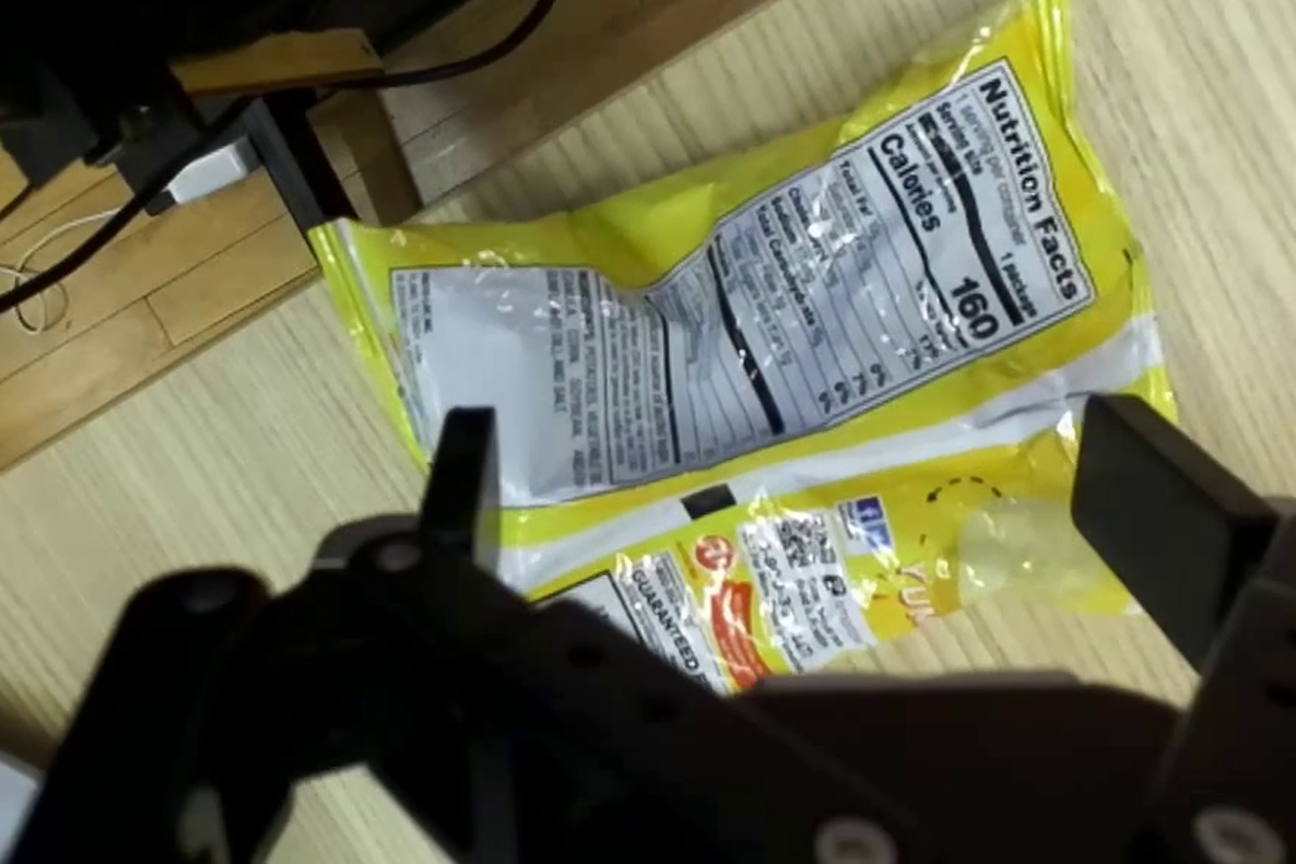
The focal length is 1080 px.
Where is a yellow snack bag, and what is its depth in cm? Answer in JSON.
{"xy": [872, 289], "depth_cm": 20.2}
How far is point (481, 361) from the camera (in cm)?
20.7
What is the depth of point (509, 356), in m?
0.207
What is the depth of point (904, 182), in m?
0.199
